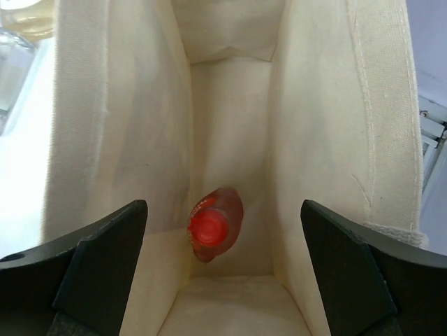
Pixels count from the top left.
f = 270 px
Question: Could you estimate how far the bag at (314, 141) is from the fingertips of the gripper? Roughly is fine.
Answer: Estimated at 3 in.

